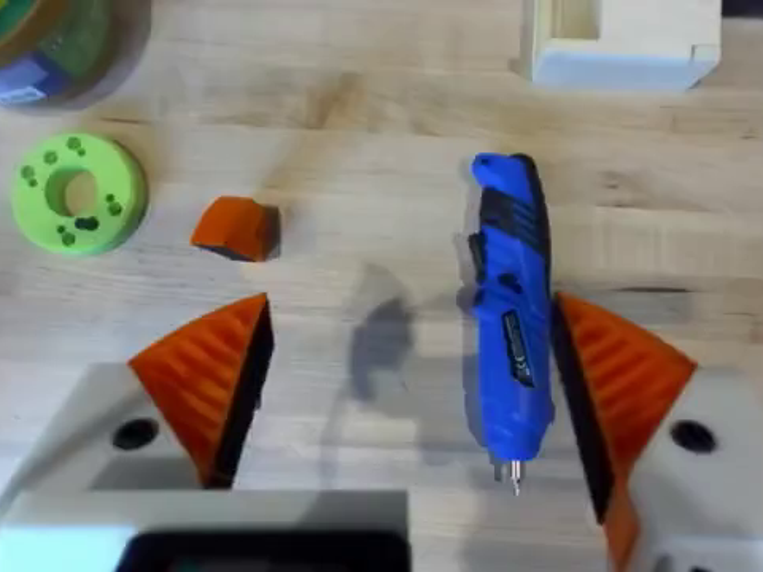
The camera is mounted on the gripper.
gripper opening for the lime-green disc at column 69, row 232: 0.091 m
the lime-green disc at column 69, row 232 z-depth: 0.407 m
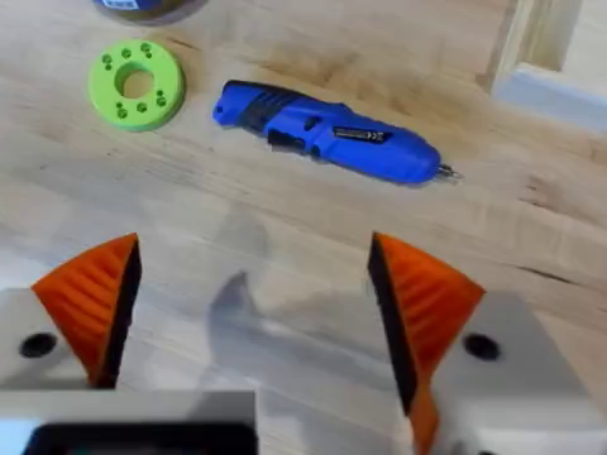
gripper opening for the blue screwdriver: 0.050 m
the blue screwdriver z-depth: 0.404 m
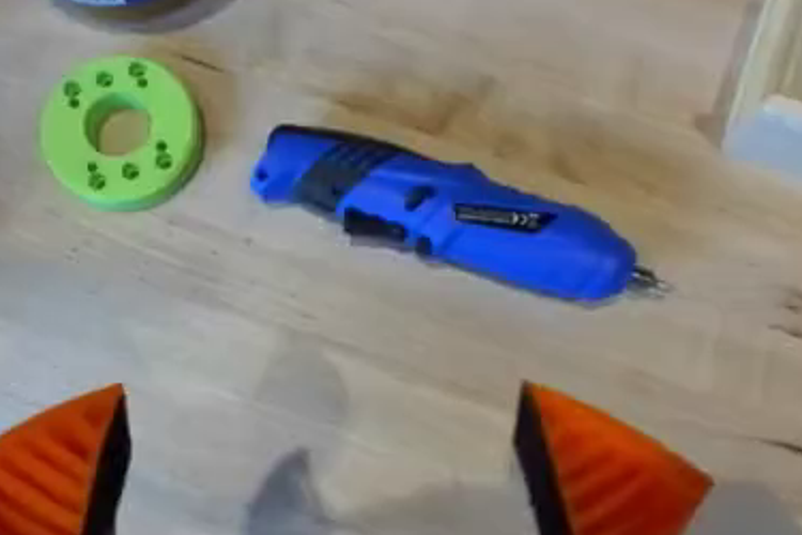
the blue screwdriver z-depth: 0.405 m
